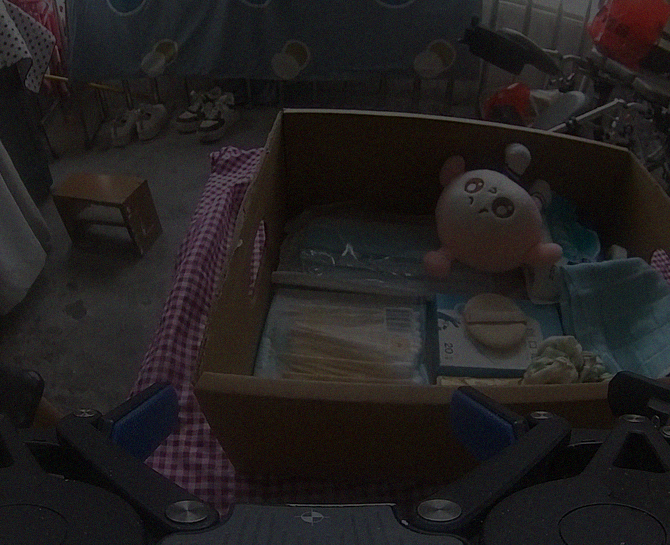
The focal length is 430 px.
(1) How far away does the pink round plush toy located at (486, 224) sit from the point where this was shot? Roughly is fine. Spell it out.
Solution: three hundred twelve millimetres
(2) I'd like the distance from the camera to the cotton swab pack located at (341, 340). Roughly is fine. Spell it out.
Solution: two hundred ninety-eight millimetres
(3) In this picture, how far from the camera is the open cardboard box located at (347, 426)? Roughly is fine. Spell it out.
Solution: one hundred eighty-five millimetres
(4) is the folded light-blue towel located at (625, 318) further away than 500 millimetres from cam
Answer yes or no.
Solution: no
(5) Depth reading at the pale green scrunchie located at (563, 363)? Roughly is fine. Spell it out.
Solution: two hundred twenty-nine millimetres
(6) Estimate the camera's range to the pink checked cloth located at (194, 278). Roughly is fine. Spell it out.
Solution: three hundred twenty-seven millimetres
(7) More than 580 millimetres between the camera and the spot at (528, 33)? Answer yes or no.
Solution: yes
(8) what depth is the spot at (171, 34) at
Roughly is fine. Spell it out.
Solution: one thousand three hundred ninety-seven millimetres
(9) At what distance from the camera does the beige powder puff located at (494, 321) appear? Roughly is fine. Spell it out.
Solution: two hundred ninety-six millimetres
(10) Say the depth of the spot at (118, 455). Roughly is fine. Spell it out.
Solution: seventy millimetres
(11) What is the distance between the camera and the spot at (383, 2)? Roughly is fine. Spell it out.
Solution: one thousand three hundred thirty-three millimetres
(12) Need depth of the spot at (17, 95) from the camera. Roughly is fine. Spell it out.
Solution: nine hundred eighty millimetres
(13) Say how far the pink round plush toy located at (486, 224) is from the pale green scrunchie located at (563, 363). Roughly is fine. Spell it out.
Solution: one hundred twenty-five millimetres
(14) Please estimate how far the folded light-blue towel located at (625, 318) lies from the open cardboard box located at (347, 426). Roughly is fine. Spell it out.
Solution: two hundred fifty-nine millimetres
